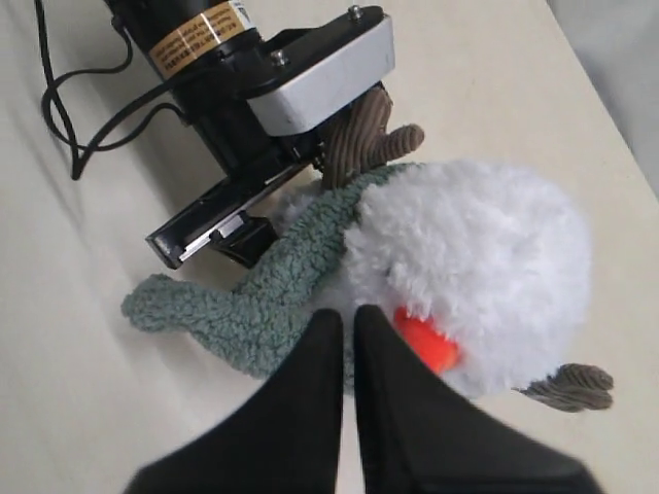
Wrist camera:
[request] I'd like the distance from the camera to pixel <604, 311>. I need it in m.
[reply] 0.475 meters
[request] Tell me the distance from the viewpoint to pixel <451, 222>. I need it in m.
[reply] 0.191 meters
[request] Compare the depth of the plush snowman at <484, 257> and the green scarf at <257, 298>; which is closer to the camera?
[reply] the plush snowman
